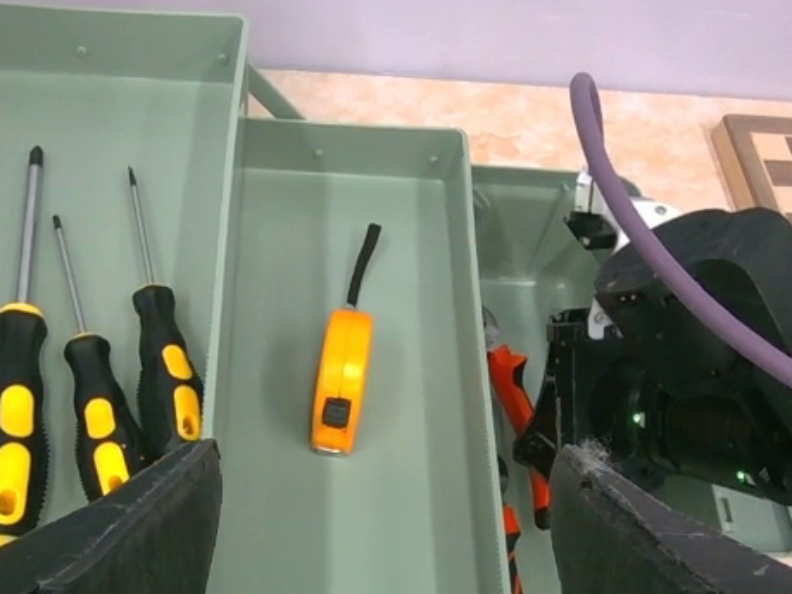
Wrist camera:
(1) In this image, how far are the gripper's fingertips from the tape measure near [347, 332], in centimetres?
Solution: 19.8 centimetres
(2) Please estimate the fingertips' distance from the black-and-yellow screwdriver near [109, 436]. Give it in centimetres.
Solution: 15.5 centimetres
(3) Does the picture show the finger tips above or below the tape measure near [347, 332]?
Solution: below
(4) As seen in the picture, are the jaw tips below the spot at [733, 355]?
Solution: yes
